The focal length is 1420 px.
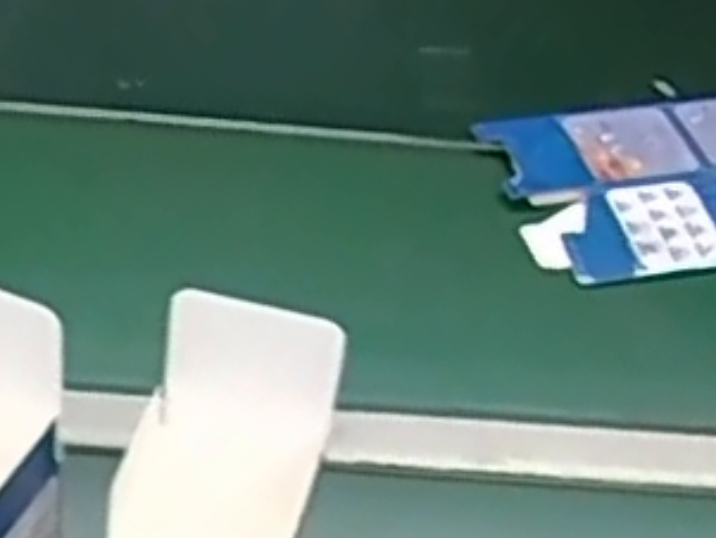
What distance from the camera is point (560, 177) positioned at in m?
0.957

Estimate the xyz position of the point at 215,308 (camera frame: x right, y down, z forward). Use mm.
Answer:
(-63, 17, 620)

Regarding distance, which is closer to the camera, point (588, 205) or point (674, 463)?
point (674, 463)

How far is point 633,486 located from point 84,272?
13.88 inches

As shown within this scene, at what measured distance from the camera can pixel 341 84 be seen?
1.026 metres

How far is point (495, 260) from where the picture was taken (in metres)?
0.910

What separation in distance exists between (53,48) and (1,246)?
21.9cm

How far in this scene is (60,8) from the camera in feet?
3.425

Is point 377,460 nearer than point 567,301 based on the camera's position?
Yes

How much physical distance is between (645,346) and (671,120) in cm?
18.0

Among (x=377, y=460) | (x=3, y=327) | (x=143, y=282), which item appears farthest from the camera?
(x=143, y=282)

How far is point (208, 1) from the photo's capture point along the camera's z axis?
3.500 ft

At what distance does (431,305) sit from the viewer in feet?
2.900

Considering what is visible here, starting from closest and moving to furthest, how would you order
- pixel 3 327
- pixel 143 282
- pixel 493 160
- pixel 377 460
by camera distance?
pixel 3 327, pixel 377 460, pixel 143 282, pixel 493 160

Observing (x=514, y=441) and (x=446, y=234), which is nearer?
(x=514, y=441)

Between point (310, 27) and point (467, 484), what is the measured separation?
0.397 meters

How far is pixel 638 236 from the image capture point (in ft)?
3.051

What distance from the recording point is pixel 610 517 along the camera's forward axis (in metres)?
0.819

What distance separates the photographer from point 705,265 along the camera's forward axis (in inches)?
36.97

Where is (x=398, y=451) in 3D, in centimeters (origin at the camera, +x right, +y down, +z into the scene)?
(2.2, 10.1, 79.5)

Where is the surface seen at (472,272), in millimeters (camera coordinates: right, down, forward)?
(72, 2, 901)

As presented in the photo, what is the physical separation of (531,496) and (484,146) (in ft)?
0.882

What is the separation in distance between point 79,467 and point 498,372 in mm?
265
